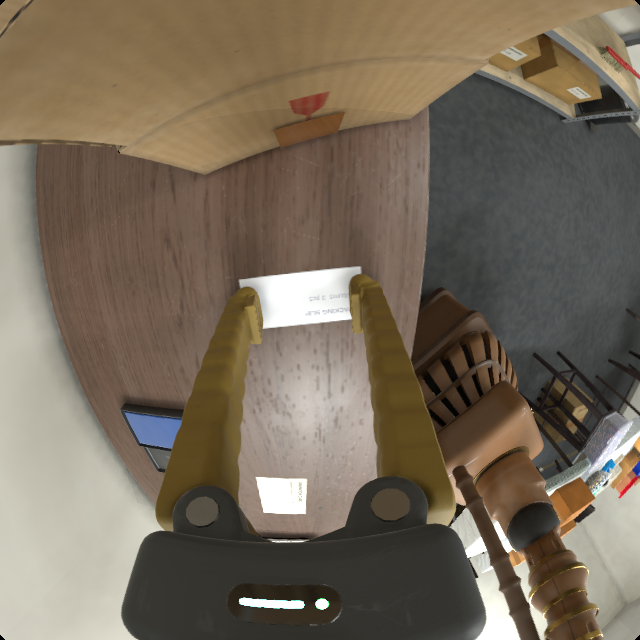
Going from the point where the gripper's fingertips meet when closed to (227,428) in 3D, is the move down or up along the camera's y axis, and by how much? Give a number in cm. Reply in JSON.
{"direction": "down", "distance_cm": 5.5}

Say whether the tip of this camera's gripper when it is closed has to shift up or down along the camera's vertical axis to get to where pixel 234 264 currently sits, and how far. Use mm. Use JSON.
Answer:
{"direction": "up", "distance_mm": 36}

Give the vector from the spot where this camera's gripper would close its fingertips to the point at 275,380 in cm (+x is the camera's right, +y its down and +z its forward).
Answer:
(-3.4, 7.8, 4.7)

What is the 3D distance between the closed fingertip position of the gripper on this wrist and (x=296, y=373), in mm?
83

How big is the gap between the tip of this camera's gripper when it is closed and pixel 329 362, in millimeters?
74

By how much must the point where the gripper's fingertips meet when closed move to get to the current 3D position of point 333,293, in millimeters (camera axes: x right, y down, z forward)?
(25, -10, 11)

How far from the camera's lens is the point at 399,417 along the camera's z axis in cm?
8.2

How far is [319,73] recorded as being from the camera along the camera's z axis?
0.082 m

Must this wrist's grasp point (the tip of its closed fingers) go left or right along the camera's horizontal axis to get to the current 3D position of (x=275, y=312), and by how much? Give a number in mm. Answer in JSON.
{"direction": "left", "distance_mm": 28}

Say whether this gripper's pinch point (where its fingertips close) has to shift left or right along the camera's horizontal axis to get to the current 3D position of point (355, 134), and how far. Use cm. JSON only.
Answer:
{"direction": "right", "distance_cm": 4.3}

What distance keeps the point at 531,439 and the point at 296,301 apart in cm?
78.0

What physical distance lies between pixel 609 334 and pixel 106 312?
2.886 metres

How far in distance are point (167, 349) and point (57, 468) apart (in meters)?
0.267

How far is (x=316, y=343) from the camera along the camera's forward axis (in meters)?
0.264

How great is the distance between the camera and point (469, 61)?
0.239 feet

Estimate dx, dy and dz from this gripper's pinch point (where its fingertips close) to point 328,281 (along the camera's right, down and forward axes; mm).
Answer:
(21, -20, 6)

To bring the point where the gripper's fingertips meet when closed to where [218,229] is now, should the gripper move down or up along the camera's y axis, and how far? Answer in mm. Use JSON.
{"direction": "up", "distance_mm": 65}

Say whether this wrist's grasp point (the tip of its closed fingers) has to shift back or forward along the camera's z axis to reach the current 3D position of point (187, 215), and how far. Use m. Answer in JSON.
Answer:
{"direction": "back", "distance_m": 0.024}

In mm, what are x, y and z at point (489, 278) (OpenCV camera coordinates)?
(808, -198, 1105)

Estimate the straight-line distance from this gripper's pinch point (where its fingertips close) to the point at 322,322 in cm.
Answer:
3.2
